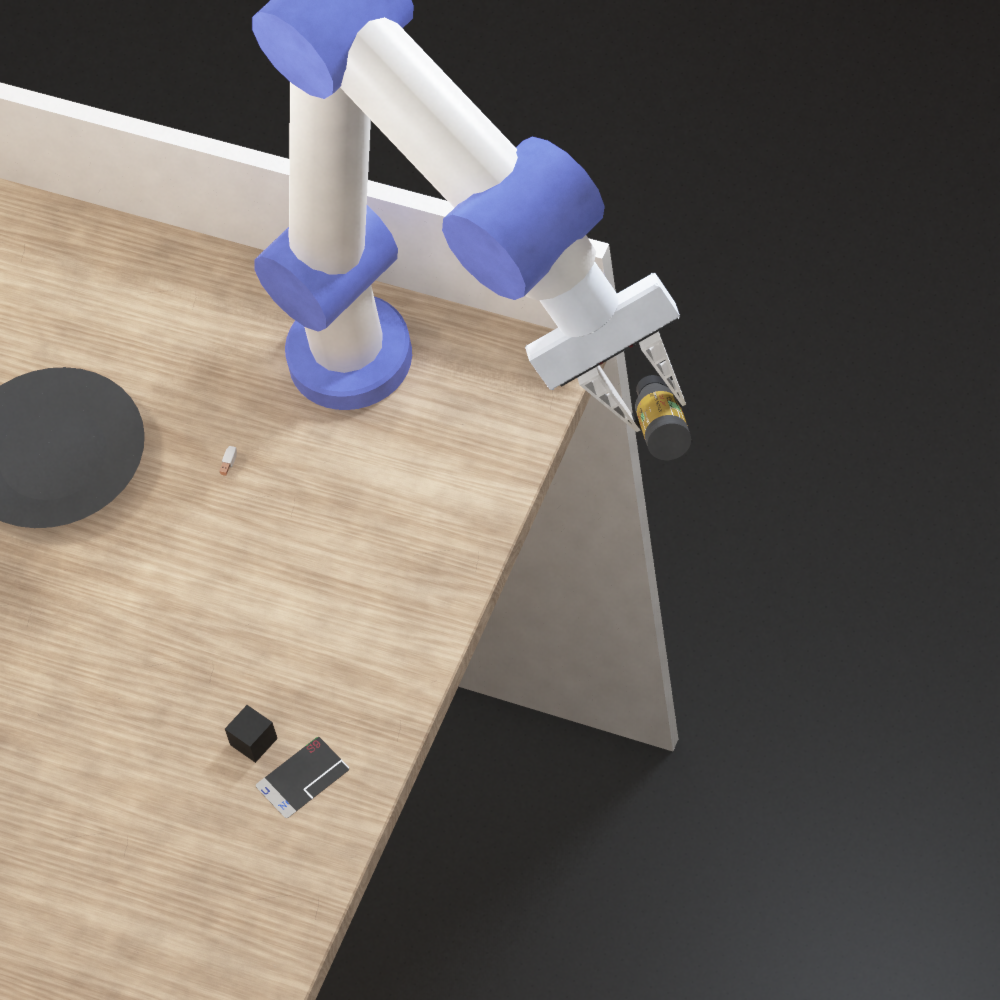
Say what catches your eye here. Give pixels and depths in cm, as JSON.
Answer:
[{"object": "plug", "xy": [228, 460], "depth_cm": 429.3}, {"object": "cube", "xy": [251, 733], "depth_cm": 407.8}]

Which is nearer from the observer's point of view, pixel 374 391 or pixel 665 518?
pixel 374 391

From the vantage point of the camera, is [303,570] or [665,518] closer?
[303,570]

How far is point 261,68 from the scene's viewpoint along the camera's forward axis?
580.7 centimetres

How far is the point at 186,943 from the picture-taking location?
3.996 metres

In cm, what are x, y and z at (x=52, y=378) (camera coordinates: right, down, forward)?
(-49.9, -13.5, 437.1)

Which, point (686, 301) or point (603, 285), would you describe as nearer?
point (603, 285)

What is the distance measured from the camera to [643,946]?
4980mm

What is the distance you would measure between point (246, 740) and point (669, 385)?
608mm

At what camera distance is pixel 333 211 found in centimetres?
401.6

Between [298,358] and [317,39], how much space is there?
0.703 metres

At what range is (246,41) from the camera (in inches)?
229.83

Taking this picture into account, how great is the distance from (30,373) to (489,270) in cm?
84.3

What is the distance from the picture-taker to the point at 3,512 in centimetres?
428.2

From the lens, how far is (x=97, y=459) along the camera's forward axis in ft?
14.172

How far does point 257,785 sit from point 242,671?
140mm

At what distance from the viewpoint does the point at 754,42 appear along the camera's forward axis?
5735 millimetres

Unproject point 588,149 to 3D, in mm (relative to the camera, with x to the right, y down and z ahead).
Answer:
(128, -506, 5663)
